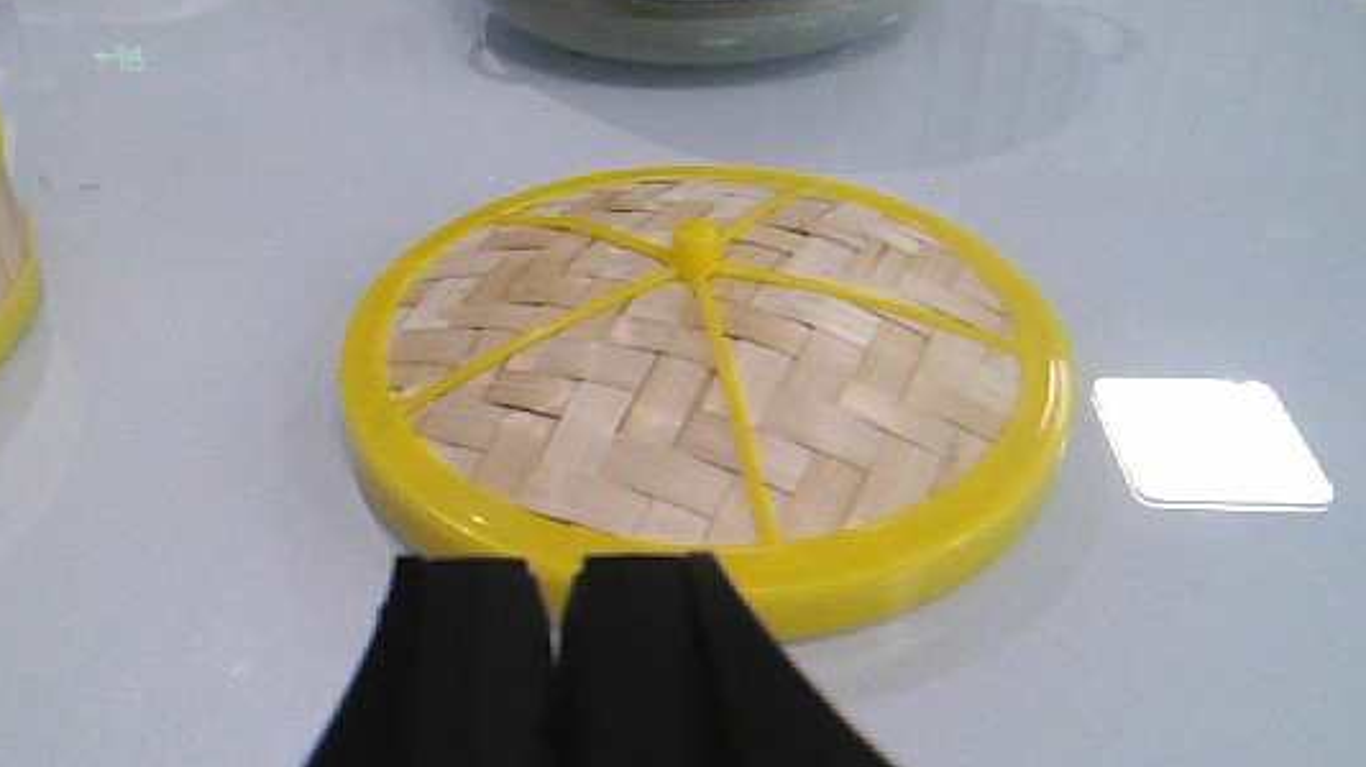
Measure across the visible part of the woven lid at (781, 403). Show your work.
Real size: about 21.0 cm
Edges: (345, 341), (1062, 444)
Size in the image = sqrt((1062 - 345)^2 + (444 - 341)^2) = 724 px
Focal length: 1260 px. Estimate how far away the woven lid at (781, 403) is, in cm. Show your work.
Depth = focal length * real size / size in the image = 1260 * 21.0 / 724 = 36.5 cm
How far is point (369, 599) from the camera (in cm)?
32.8
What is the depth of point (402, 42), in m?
0.657
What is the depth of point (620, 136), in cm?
55.3
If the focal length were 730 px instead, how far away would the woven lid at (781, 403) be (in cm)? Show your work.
Depth = focal length * real size / size in the image = 730 * 21.0 / 724 = 21.2 cm
